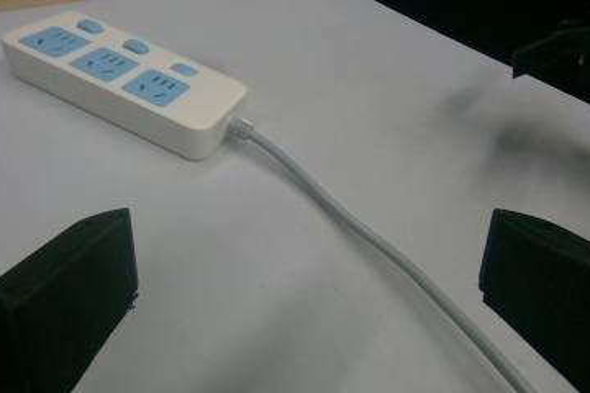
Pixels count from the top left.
<question>Longest visible extent of the power strip seen at column 141, row 85?
A. 16 cm
B. 8 cm
C. 34 cm</question>
<answer>A. 16 cm</answer>
